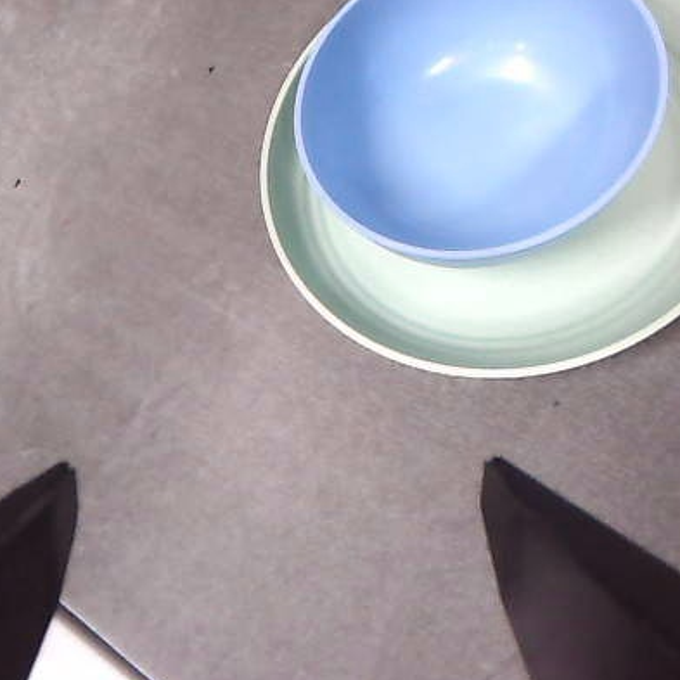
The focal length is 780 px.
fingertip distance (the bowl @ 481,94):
285 mm.
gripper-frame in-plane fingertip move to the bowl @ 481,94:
Right 94 mm, then up 29 mm.
